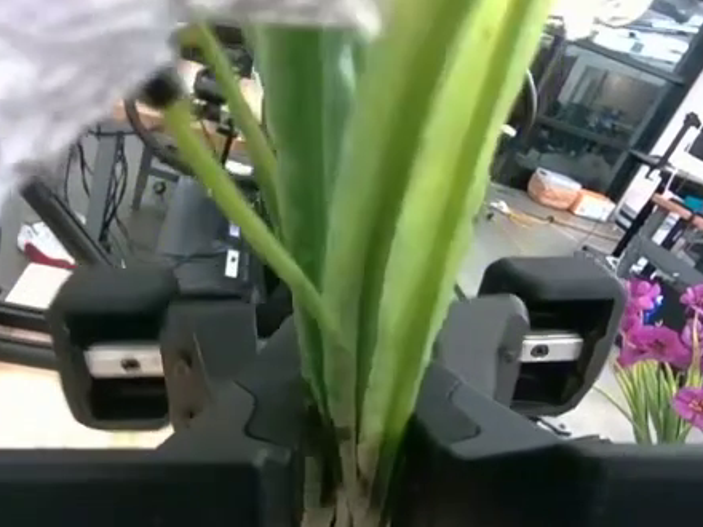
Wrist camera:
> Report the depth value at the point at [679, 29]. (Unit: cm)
About 470.4 cm from the camera.
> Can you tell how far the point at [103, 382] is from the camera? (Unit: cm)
The depth is 16.8 cm.
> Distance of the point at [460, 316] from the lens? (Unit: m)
It's roughly 0.157 m from the lens.
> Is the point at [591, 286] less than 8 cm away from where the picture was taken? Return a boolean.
false
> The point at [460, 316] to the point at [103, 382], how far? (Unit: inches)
4.7 in
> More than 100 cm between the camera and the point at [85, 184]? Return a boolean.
true
